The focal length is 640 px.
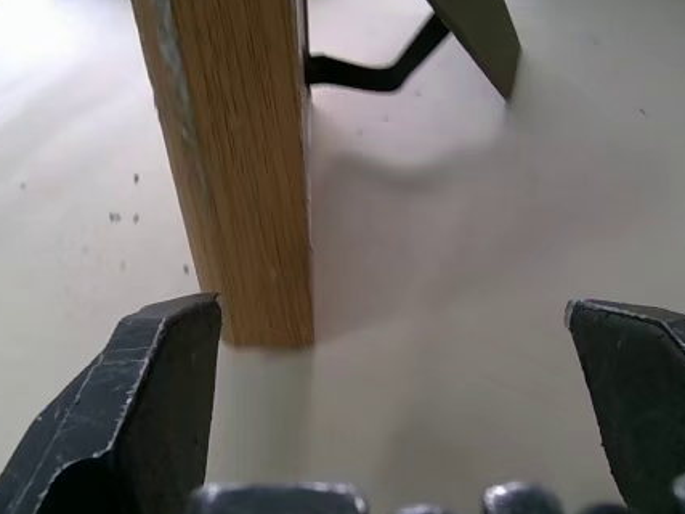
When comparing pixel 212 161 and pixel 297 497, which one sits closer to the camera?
pixel 297 497

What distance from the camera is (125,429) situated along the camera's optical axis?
6.0 cm

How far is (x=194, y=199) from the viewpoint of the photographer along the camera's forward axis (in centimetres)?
13.5

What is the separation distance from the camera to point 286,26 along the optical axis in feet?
0.374

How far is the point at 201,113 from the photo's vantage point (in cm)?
12.4

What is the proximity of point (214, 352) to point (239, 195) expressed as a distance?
4.4 centimetres

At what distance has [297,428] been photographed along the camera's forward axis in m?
0.139

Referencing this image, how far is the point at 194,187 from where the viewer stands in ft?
0.439

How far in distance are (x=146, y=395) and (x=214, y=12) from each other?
0.073 m

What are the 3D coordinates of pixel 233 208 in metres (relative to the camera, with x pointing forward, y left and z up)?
(0.135, 0.023, 0.010)

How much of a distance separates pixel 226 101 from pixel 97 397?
0.238 feet

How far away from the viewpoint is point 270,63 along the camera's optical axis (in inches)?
4.65

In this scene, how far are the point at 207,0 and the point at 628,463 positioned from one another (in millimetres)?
99

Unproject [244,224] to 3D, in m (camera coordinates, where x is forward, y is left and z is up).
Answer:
(0.136, 0.021, 0.007)

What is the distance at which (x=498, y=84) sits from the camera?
199 millimetres

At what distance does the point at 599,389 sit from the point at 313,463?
63 millimetres

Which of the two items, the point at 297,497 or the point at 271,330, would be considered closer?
the point at 297,497

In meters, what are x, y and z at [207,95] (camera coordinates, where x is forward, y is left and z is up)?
(0.121, 0.025, 0.030)

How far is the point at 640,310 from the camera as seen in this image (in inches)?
3.40
